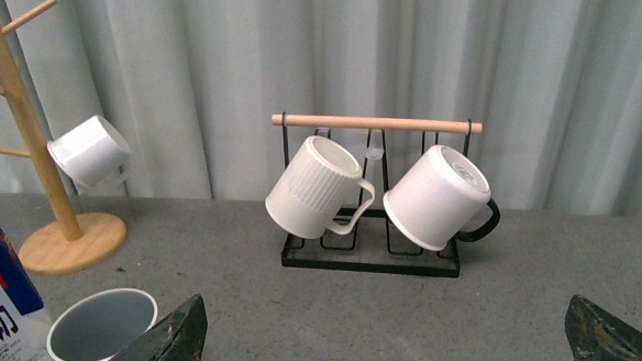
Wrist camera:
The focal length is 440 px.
Question: What lateral offset do the fingertips have to make up to be aligned with the cup @ (305, 201) in centimeters? Use a full sentence.
Answer: The TCP must translate sideways to align with the cup @ (305, 201), by 5.0 cm to the left.

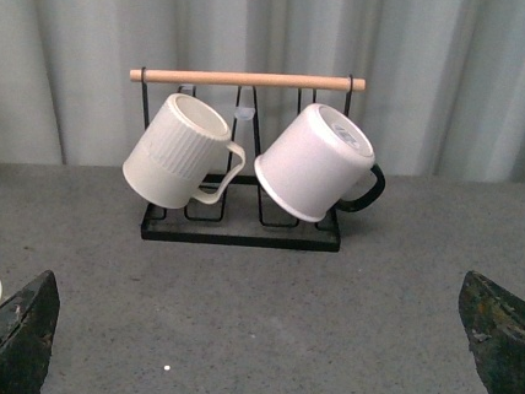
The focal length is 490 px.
Question: What lateral offset do the fingertips have to make up to be aligned with the cup @ (166, 168) in centimeters? Use a full sentence.
Answer: The TCP must translate sideways to align with the cup @ (166, 168), by 5.3 cm to the left.

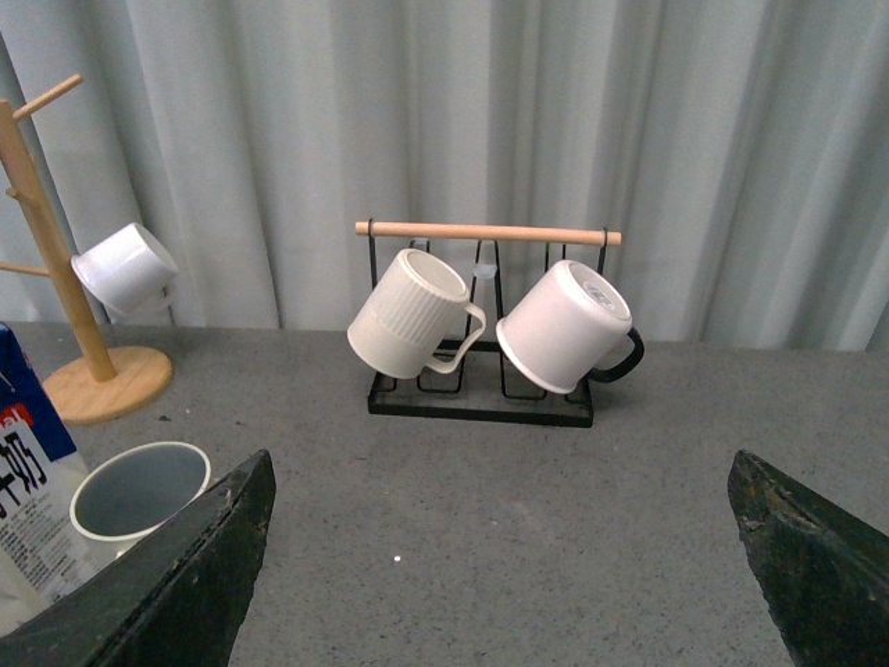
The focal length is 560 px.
Question: What lateral offset do the fingertips have to make up to be aligned with the cup @ (396, 332) in centimeters? Use a full sentence.
Answer: The TCP must translate sideways to align with the cup @ (396, 332), by 5.3 cm to the left.

